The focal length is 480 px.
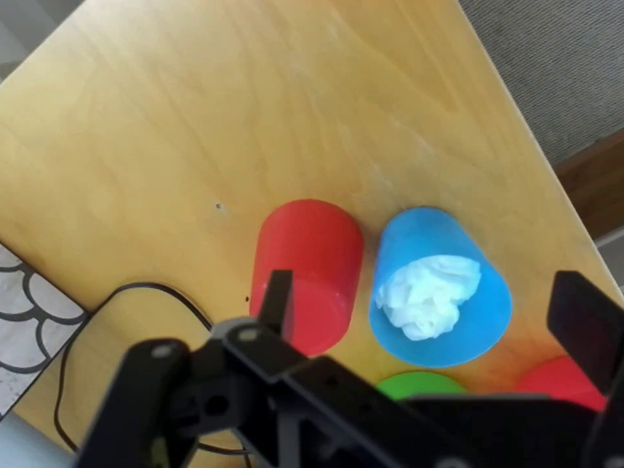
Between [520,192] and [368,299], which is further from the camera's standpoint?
[368,299]

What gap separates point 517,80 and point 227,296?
896 mm

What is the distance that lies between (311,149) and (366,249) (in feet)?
0.266

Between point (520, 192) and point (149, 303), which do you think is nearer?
point (520, 192)

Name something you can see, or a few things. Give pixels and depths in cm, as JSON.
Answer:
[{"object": "blue cup", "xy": [426, 236], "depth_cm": 26.4}]

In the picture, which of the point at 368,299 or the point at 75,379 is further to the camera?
the point at 75,379

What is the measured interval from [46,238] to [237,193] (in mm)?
146

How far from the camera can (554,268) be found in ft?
1.079

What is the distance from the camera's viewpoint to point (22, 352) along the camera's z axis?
0.317m

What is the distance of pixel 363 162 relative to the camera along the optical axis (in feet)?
1.002

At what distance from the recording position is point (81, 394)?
16.48 inches

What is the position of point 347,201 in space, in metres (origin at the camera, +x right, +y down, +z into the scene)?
(0.024, -0.022, 0.319)

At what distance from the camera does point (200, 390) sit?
0.111m

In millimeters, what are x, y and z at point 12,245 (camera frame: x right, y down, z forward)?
(-217, 8, 354)

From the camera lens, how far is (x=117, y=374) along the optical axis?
101mm

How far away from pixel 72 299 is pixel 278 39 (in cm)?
25.0

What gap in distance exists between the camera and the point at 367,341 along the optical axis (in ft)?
1.212

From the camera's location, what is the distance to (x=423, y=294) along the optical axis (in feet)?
0.894
